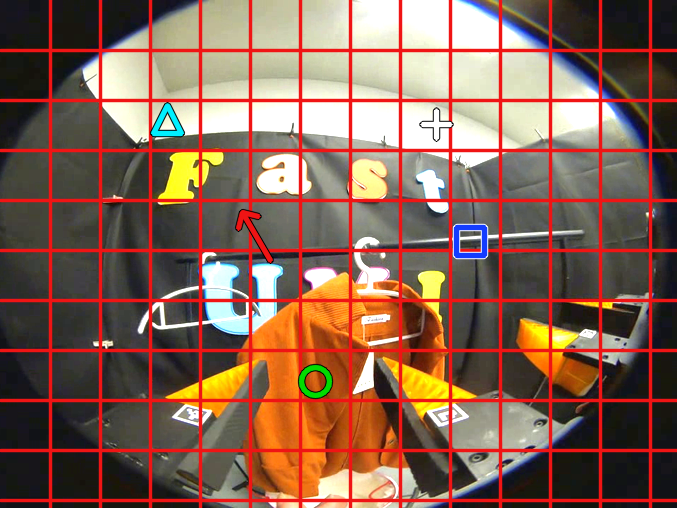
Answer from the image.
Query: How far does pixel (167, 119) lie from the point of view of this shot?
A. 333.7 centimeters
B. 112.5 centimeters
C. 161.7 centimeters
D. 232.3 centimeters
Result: B
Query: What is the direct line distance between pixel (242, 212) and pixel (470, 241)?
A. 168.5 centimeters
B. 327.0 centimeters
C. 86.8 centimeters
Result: C
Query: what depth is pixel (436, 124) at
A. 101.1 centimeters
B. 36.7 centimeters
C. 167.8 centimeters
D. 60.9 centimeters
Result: C
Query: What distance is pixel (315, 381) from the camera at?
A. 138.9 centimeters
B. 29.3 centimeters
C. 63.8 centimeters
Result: B
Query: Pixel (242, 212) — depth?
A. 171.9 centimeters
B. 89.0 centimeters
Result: B
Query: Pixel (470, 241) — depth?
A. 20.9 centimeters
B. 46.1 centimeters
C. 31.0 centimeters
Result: C
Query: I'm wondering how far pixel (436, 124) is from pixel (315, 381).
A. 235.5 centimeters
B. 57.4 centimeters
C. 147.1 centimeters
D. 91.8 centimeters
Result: A
